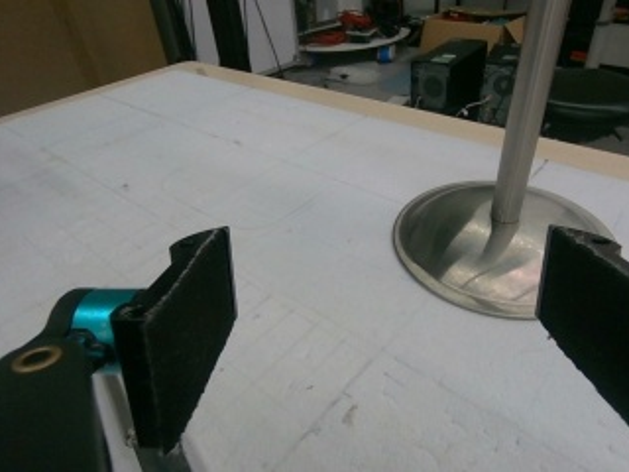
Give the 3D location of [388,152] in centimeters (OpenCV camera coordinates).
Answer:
(7.1, -8.0, 40.5)

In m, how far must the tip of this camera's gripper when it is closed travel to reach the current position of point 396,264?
0.171

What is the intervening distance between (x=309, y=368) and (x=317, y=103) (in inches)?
15.30

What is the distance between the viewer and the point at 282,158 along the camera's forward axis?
416 millimetres

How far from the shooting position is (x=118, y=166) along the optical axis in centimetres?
43.8

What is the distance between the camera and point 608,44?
1556 mm

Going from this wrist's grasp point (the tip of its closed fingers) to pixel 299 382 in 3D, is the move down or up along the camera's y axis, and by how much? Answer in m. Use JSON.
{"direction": "down", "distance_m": 0.067}

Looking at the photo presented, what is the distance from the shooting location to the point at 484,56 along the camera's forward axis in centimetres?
166.7

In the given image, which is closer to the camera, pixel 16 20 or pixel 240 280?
pixel 240 280

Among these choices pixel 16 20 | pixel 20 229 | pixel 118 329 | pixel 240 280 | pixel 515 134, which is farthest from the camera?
pixel 16 20

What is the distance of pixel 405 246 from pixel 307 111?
0.280 metres

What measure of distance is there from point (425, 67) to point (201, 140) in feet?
4.354

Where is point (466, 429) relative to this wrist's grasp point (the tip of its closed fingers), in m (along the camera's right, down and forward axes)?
(0.052, 0.080, 0.074)

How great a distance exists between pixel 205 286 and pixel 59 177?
416 mm

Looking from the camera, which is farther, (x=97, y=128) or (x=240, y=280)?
(x=97, y=128)

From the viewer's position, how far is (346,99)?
0.532 metres

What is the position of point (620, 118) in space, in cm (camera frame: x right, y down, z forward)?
(69.2, -26.5, 91.8)

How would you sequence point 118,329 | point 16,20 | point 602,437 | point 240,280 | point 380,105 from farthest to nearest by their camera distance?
point 16,20 > point 380,105 > point 240,280 > point 602,437 > point 118,329

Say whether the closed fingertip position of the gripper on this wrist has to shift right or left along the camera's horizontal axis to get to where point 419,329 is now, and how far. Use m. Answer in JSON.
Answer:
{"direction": "right", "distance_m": 0.042}

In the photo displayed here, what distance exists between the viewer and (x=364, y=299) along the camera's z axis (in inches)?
10.04

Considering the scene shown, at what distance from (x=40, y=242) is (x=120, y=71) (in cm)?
171.3

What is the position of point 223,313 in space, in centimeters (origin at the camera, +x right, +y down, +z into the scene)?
(-2.0, 1.7, 9.6)

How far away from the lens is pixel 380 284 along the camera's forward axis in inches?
10.42

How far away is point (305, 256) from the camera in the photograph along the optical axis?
0.962ft

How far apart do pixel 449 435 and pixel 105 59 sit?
1961 millimetres

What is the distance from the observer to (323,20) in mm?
2905

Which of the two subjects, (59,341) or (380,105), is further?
(380,105)
